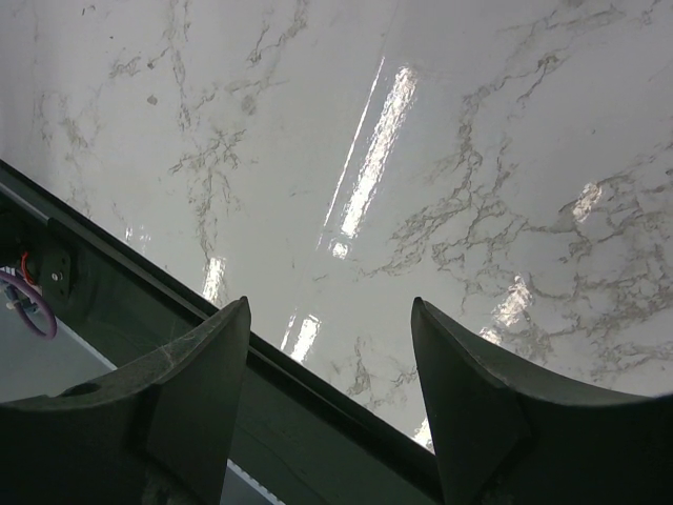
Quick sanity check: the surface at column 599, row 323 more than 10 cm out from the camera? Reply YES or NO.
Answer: YES
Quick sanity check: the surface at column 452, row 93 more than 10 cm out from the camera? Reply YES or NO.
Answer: YES
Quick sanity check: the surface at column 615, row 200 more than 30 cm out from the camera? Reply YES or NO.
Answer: NO
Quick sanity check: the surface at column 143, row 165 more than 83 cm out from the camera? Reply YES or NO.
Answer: NO
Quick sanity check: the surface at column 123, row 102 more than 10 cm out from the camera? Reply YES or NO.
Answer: YES
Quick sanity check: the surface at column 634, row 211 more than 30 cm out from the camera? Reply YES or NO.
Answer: NO
